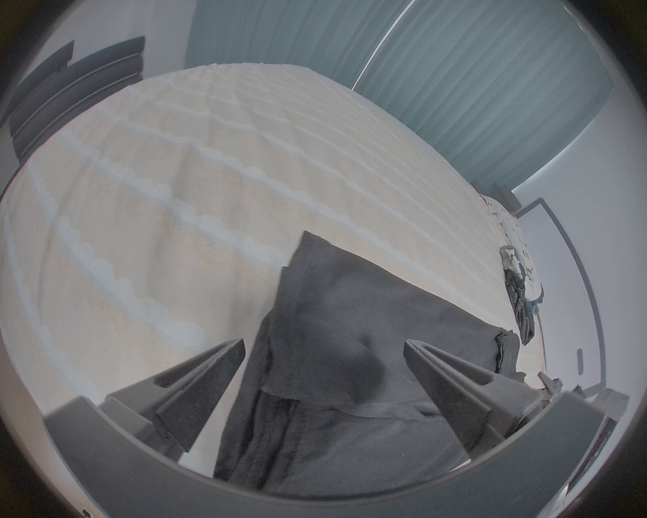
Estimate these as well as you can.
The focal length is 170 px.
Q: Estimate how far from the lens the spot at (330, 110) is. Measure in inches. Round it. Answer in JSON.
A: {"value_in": 15}
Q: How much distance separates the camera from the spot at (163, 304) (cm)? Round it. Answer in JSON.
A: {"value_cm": 9}
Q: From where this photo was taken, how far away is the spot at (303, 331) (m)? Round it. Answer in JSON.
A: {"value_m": 0.11}
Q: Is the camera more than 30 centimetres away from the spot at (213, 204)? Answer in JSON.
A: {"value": false}
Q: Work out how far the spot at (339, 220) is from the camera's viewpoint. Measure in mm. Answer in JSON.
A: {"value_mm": 190}
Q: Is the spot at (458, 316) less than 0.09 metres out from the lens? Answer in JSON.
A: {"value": false}
